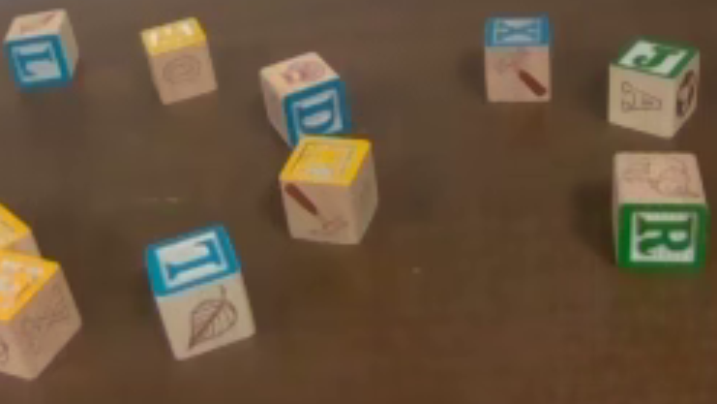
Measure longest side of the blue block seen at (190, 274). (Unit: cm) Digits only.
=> 4.0
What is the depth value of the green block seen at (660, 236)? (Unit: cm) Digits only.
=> 33.6
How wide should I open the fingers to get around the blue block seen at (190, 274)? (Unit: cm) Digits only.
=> 2.8
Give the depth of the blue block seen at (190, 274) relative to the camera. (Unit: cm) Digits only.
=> 32.8
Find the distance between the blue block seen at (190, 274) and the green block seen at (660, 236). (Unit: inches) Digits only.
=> 6.6
